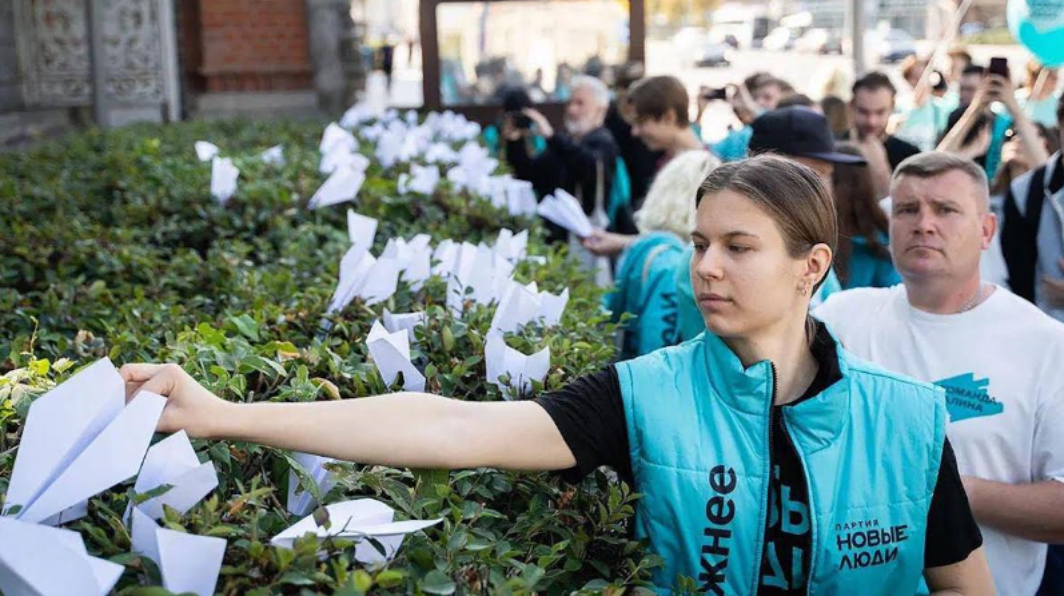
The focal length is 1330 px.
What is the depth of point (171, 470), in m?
1.906
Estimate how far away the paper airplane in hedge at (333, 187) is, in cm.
546.1
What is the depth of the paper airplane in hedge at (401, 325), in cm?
319.9
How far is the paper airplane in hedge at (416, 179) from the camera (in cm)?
596.1
